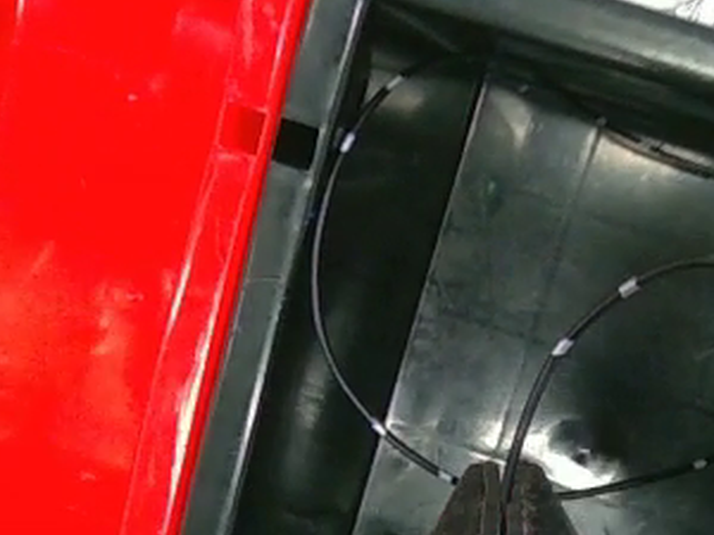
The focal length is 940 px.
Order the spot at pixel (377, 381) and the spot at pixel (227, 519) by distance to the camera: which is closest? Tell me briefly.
The spot at pixel (227, 519) is nearer the lens.

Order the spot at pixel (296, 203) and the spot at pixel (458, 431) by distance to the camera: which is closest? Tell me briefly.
The spot at pixel (296, 203) is nearer the lens.

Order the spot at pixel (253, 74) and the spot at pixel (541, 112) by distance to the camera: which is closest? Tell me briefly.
The spot at pixel (253, 74) is nearer the lens.

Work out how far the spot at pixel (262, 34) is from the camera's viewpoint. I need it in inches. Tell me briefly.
About 6.1 inches.

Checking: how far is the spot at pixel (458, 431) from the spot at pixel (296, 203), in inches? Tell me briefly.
It's about 3.7 inches.

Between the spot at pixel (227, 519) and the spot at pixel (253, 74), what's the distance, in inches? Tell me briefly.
I get 2.9 inches.

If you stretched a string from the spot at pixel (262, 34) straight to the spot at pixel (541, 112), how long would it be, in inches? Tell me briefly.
That's roughly 3.2 inches.

